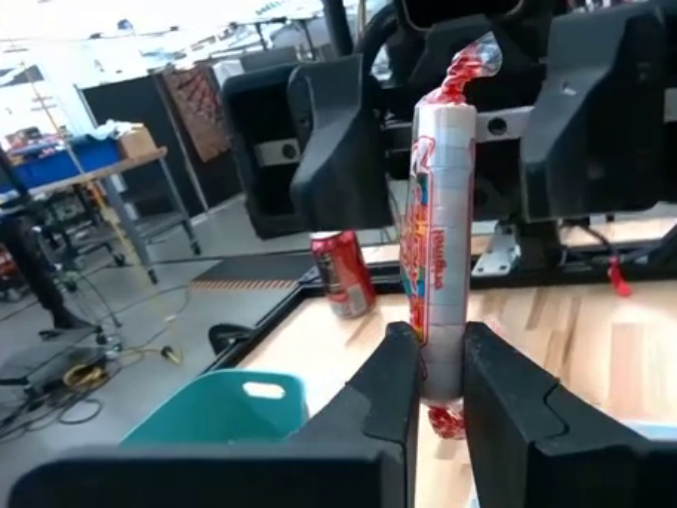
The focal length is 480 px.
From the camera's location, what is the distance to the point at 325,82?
0.157 meters

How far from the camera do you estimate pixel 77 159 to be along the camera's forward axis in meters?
3.834

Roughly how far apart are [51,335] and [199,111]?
2.666m

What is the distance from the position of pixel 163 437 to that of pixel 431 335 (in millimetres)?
405

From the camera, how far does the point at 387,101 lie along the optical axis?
0.172m

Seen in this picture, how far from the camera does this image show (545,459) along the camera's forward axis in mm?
55

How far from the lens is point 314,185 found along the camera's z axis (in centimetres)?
11.1

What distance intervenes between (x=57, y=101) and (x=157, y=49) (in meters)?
1.132

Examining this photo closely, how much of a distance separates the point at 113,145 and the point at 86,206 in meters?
1.363

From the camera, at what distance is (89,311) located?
3.896 m

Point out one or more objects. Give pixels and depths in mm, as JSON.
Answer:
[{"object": "slim pinkish-white candy stick", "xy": [442, 212], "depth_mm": 101}]

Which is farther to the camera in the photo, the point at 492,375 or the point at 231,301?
the point at 231,301

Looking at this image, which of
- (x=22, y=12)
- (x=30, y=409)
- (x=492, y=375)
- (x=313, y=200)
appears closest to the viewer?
(x=492, y=375)

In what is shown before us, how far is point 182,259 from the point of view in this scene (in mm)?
4690

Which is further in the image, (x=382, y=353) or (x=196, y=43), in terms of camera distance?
(x=196, y=43)

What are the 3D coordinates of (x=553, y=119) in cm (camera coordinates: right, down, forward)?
(4.7, -2.9, 10.0)

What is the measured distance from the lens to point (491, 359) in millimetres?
82

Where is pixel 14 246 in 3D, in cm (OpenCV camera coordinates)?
(-210.5, -4.6, 336.9)
